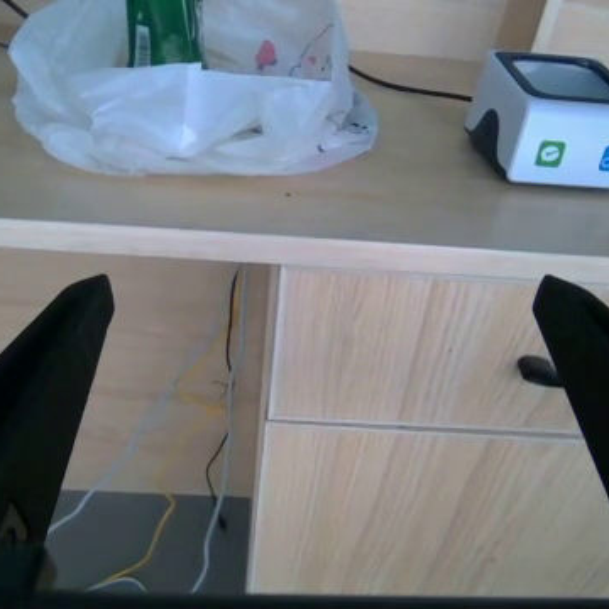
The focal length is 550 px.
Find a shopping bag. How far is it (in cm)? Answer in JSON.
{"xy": [195, 102], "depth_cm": 26.2}
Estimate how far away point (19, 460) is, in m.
0.081
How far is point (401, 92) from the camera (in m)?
0.554
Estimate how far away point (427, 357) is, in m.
0.353
